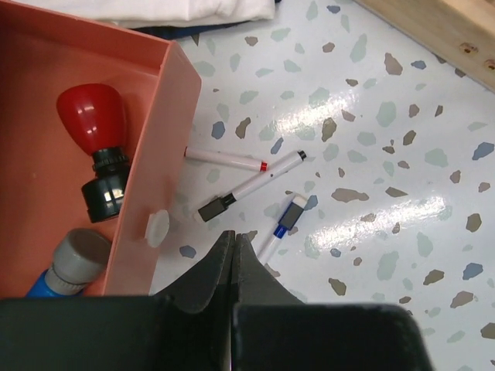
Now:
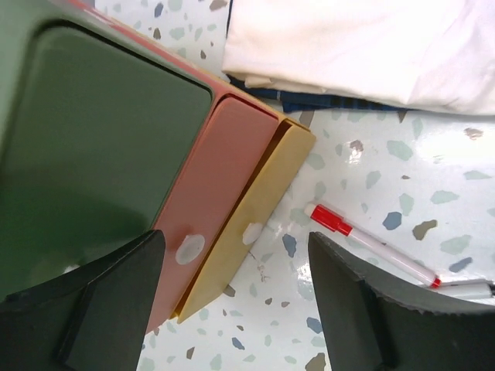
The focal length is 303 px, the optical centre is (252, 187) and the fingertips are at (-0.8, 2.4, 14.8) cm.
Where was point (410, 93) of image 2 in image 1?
[187, 8]
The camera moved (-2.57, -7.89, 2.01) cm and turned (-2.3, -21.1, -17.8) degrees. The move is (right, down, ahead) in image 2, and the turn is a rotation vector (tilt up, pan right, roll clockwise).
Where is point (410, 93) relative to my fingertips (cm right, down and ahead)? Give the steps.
Same point in image 1: (187, 8)
Lens distortion: small
With the camera's turn undone = (187, 8) rotated by (2.3, 21.1, 17.8) degrees = (361, -7)
Disparity in y = -7 - 93 = -100 px
Pixels from centre = -7 - 187 = -194 px
Depth = (focal length * move down - pixels from centre * move ahead) / disparity = (303 * (-7.89) - (-194) * 2.01) / (-100) = (-2390.67 - (-389.94)) / (-100) = -2000.73 / (-100) = 20.0 cm
Right of the camera: about 10.6 cm
Down from the camera: about -6.4 cm
From the fingertips = (right, down, depth) - fingertips = (10.6, -6.4, 20.0) - (-0.8, 2.4, 14.8) = (11.4, -8.8, 5.2) cm
Between the fingers? no
